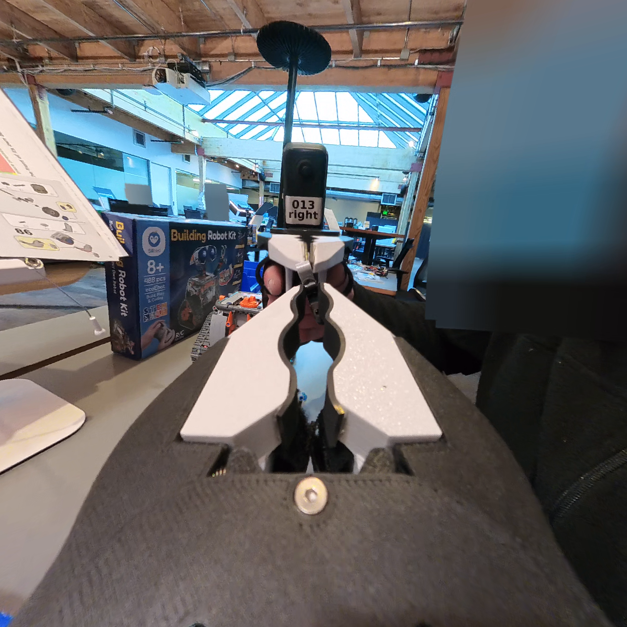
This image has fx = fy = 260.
| the spot at pixel <211, 443> observed depth | 6.3cm |
| the spot at pixel <189, 62> distance from viewpoint | 366.2cm |
| sensor-to-spot at pixel <101, 430> distance | 29.4cm |
